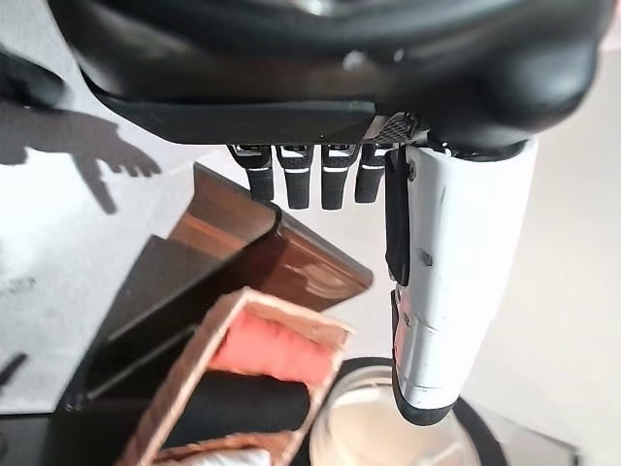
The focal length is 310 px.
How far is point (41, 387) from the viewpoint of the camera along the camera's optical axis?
0.491 metres

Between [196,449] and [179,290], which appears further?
[179,290]

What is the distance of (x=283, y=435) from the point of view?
46.4cm

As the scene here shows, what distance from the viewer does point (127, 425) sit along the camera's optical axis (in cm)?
51.0

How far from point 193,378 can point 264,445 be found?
22.5 cm

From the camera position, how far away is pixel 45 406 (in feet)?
1.628

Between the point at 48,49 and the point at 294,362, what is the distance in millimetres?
546

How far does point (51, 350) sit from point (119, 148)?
1.098 ft

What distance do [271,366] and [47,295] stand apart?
36.0 cm

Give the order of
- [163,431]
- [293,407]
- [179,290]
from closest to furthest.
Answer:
[163,431] < [293,407] < [179,290]

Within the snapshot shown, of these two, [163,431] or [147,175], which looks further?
[147,175]

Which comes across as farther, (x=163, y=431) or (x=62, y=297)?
(x=62, y=297)

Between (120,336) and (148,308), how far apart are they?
67mm

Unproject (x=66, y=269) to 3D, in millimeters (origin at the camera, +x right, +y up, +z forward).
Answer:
(-387, -63, 489)

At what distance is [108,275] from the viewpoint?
1.742 ft

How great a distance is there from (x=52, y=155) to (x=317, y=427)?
618mm

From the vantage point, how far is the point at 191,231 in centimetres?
62.2

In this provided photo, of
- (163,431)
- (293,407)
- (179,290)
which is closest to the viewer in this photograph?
(163,431)

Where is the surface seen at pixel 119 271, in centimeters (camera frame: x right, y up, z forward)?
(-33.8, -7.3, 54.2)

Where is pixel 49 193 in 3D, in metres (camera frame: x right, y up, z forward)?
(-0.390, 0.051, 0.462)

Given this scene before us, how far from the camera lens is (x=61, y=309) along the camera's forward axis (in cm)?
49.3

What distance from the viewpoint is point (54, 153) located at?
18.05 inches

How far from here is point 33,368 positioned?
481 mm
